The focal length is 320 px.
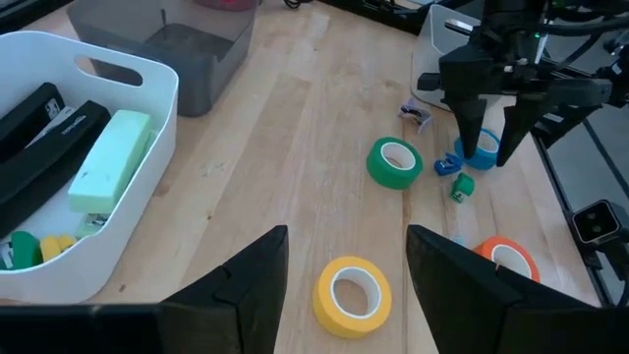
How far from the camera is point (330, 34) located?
557 mm

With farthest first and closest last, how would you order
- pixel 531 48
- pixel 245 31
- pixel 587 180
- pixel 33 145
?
pixel 587 180 → pixel 245 31 → pixel 531 48 → pixel 33 145

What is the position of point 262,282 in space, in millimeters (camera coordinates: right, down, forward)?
(-13, 24, 74)

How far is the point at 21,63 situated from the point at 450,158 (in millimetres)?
449

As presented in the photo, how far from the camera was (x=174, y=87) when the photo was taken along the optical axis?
0.909 ft

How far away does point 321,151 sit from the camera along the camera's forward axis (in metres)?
0.375

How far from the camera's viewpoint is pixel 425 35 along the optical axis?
20.30 inches

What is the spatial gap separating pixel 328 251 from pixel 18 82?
0.999 ft

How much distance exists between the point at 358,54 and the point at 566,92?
1.090 ft

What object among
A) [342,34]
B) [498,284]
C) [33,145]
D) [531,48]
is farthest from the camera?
[342,34]

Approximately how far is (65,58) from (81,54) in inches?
0.63

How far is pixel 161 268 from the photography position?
0.248m

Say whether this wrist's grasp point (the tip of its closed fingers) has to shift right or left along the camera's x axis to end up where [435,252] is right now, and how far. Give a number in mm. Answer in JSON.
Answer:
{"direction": "right", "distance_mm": 21}

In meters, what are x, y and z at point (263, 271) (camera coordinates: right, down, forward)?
(-0.012, 0.021, 0.074)

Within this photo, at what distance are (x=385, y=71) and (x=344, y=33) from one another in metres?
0.113

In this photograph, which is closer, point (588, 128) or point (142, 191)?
point (142, 191)

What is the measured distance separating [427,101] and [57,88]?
18.29 inches

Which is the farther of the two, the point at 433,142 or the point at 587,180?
the point at 587,180

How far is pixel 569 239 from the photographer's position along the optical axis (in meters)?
0.390

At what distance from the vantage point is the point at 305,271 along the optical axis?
0.277 meters

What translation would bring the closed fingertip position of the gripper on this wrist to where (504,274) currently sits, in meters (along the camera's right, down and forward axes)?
(0.031, 0.002, -0.040)

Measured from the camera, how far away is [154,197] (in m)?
0.285

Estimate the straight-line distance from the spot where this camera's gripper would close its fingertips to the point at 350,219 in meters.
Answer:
0.217

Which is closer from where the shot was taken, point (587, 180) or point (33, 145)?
point (33, 145)

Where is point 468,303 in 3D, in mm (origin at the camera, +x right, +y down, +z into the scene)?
(33, 27, 70)

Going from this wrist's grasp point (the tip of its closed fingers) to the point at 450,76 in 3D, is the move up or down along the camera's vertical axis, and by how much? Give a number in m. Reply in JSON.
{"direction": "up", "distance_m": 0.123}

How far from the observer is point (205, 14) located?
0.450 m
